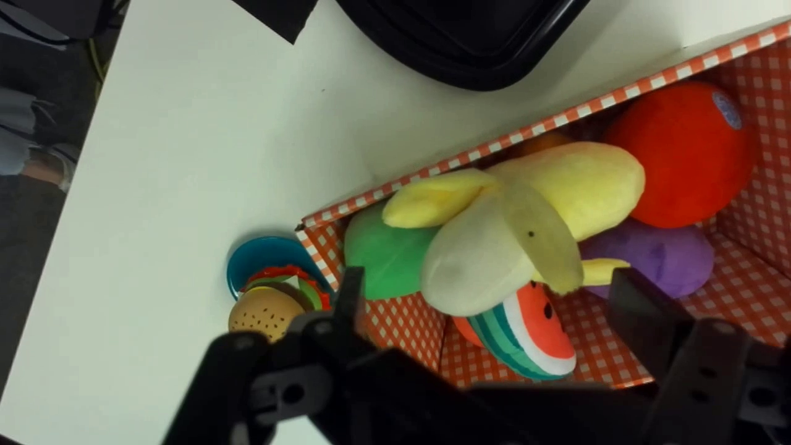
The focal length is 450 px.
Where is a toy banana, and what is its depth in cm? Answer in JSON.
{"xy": [526, 216], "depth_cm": 17.7}
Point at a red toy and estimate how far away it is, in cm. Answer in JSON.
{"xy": [686, 155], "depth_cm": 22.6}
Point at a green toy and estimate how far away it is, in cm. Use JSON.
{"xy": [389, 263], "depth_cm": 25.3}
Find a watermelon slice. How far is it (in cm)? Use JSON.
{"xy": [540, 331], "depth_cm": 26.7}
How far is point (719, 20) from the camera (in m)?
0.27
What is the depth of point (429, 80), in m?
0.31
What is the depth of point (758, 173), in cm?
25.8
